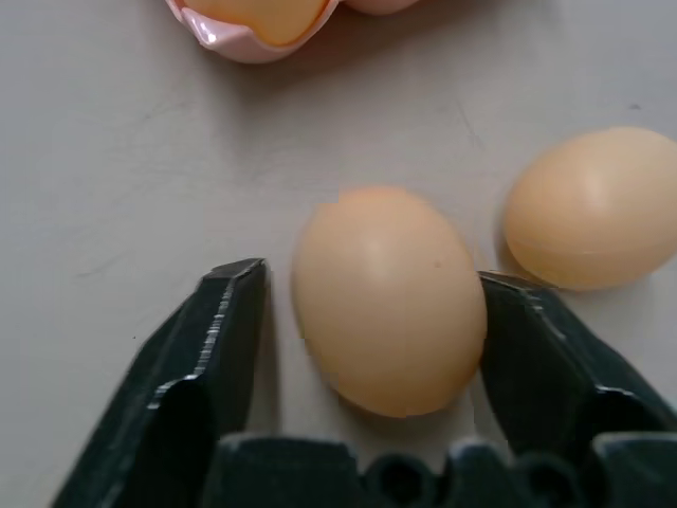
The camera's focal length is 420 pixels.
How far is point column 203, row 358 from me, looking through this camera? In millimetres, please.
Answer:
62 millimeters
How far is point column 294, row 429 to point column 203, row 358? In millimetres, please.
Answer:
41 millimeters
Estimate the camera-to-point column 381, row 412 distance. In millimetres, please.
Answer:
81 millimeters
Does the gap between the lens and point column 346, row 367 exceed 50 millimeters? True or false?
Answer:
True
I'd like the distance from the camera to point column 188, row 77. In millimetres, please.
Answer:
123 millimeters
